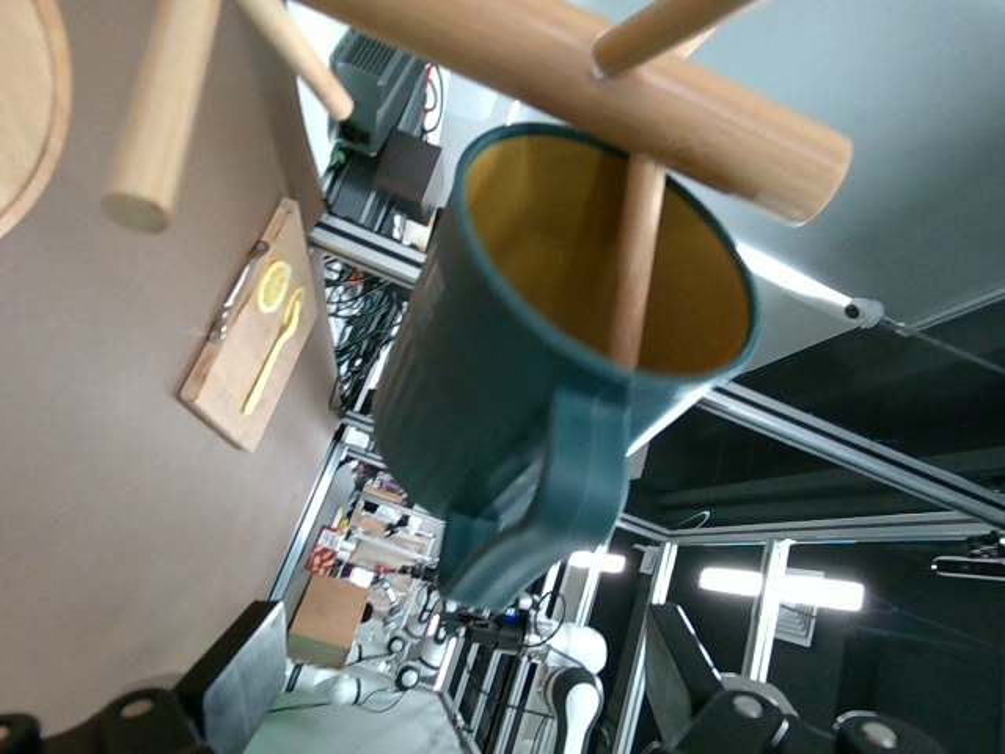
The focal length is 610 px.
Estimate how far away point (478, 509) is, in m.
0.176
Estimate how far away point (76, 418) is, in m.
0.414
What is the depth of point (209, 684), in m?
0.114
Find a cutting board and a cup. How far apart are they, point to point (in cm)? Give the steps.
Cutting board: pixel (222, 377), depth ≈ 62.6 cm
Cup: pixel (507, 420), depth ≈ 14.6 cm
Difference across the image ≈ 29.5 cm
Depth difference = 62.6 - 14.6 = 48.0 cm
Total distance = sqrt(difference across the image^2 + depth difference^2) = sqrt(29.5^2 + 48.0^2) = 56.3 cm
